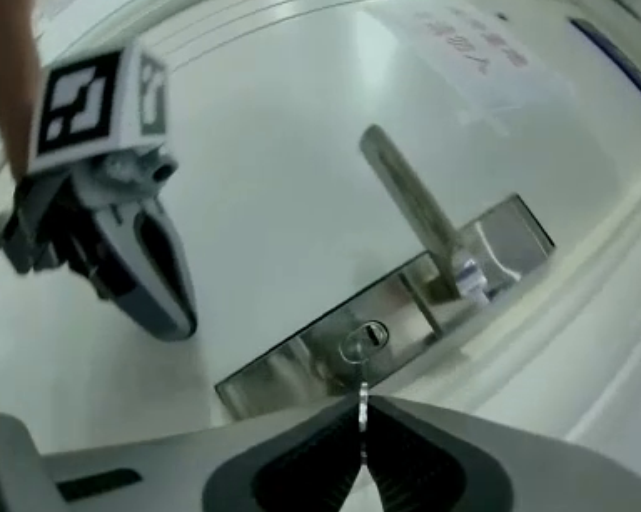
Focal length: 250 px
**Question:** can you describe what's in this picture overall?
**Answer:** a white door with a shiny metal plate and a lever handle is seen through a wide-angle lens. a dark gripper at the bottom holds a thin metal piece, and another gripper with a black and white square marker is on the left. there's also a sheet with faint reddish writing near the top.

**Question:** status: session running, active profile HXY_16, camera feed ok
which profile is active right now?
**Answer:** the active profile is HXY_16.

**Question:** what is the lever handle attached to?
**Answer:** it's attached to the shiny metal plate on the white door.

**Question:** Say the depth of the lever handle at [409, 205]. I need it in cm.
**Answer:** 14.5 cm

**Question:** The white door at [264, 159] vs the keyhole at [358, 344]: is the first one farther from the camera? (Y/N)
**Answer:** Y

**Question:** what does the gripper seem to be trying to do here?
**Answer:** it looks like it's trying to put a key into the lock on the door.

